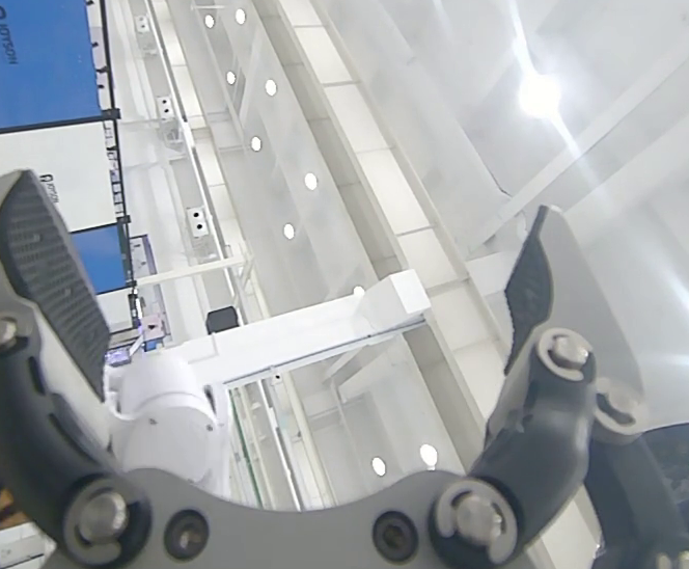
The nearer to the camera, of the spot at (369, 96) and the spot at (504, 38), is the spot at (504, 38).
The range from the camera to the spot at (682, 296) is 4.25 m.
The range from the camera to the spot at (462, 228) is 5.85 m.
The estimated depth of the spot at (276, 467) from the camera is 7.48 m.
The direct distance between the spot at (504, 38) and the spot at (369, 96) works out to 1.96 m.
